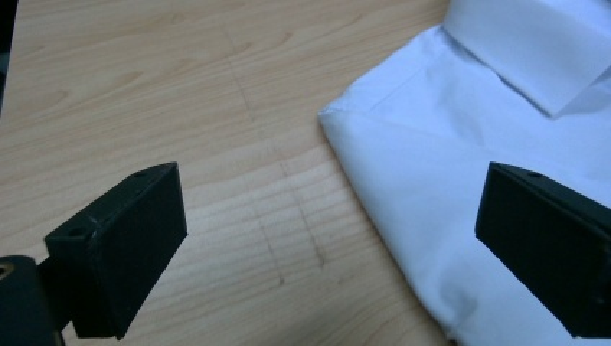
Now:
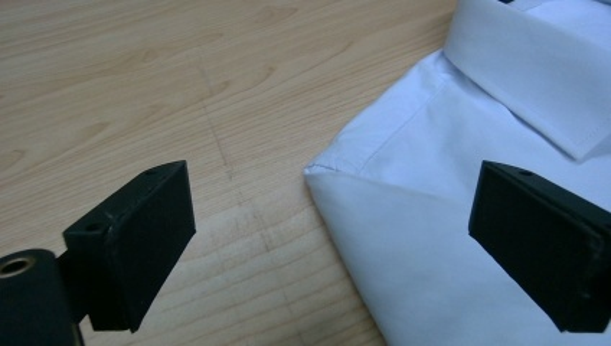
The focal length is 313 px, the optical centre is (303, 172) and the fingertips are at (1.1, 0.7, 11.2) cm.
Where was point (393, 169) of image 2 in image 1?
[396, 114]
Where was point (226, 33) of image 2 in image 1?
[248, 3]
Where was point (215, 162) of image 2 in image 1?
[239, 107]
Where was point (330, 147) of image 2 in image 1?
[342, 96]
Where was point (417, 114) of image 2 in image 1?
[417, 74]
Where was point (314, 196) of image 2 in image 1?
[327, 133]
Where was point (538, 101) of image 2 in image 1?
[522, 66]
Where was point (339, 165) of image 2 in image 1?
[349, 108]
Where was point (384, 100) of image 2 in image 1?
[388, 62]
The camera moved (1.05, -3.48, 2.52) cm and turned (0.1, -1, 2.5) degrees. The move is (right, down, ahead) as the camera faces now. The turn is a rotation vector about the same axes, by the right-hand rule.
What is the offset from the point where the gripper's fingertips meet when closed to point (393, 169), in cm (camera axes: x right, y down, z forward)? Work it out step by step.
Match in image 1: (396, 114)
Lens distortion: small
Corrected for the turn = (396, 114) rotated by (-0.1, 1, -2.5) degrees = (399, 110)
Shift in y = 110 - 169 = -59 px
Pixels from centre = 110 - 172 = -62 px
Depth = (focal length * move down - pixels from centre * move ahead) / shift = (313 * (-3.48) - (-62) * 2.52) / (-59) = (-1089.24 - (-156.24)) / (-59) = -933 / (-59) = 15.8 cm
Right of the camera = (x - centre x) * depth / focal length = (393 - 303) * 15.8 / 313 = 4.5 cm
Down from the camera = (y - centre y) * depth / focal length = (169 - 172) * 15.8 / 313 = -0.2 cm
Offset = (right, down, depth) - fingertips = (4.5, -0.2, 15.8) - (1.1, 0.7, 11.2) = (3.4, -0.9, 4.6) cm
Between the fingers? no
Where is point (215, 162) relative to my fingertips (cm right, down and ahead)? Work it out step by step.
Match in image 1: (239, 107)
Lens distortion: small
Corrected for the turn = (239, 107) rotated by (-0.1, 1, -2.5) degrees = (242, 111)
Shift in y = 111 - 162 = -51 px
Pixels from centre = 111 - 172 = -61 px
Depth = (focal length * move down - pixels from centre * move ahead) / shift = (313 * (-3.48) - (-61) * 2.52) / (-51) = (-1089.24 - (-153.72)) / (-51) = -935.52 / (-51) = 18.3 cm
Right of the camera = (x - centre x) * depth / focal length = (215 - 303) * 18.3 / 313 = -5.1 cm
Down from the camera = (y - centre y) * depth / focal length = (162 - 172) * 18.3 / 313 = -0.6 cm
Offset = (right, down, depth) - fingertips = (-5.1, -0.6, 18.3) - (1.1, 0.7, 11.2) = (-6.2, -1.3, 7.1) cm
Between the fingers? no
